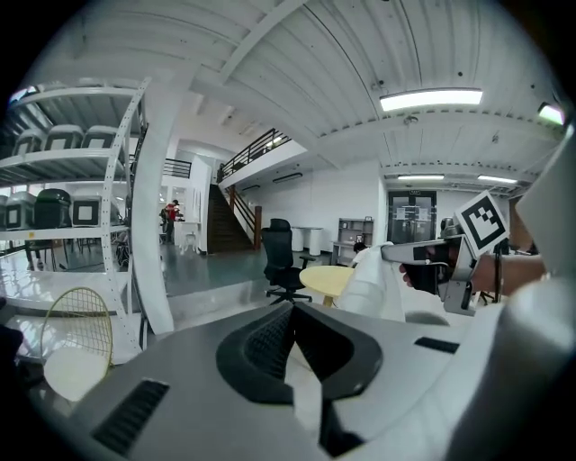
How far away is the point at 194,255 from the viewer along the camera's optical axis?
2711mm

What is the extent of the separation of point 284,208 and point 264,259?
2.461 m

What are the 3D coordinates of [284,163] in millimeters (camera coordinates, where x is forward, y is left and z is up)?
(3255, 149, 1820)

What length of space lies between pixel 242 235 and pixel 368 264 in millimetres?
4276

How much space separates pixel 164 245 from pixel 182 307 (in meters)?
3.412

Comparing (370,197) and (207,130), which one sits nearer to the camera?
(370,197)

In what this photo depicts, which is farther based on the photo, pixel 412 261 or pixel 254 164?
pixel 254 164

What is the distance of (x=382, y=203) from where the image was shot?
3.193 meters

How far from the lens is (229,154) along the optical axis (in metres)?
6.771

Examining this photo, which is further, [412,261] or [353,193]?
[353,193]

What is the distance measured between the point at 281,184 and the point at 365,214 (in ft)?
10.424

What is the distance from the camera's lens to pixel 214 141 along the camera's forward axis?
5.711 metres

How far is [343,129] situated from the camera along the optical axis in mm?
2027

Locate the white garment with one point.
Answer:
[373, 283]

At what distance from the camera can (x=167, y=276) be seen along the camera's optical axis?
1.460 m

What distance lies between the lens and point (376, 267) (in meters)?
0.195

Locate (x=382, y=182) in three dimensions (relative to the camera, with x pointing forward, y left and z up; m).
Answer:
(3.323, -2.640, 1.489)

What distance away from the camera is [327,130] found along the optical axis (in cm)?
213.2
